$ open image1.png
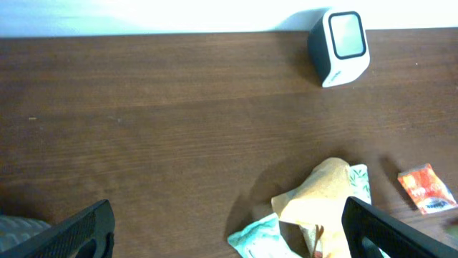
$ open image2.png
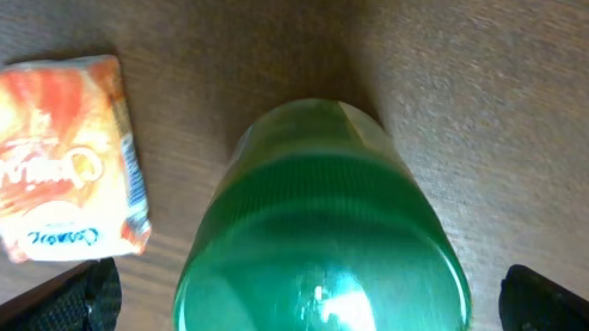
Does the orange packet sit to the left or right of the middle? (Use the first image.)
Right
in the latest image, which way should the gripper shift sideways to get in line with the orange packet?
Left
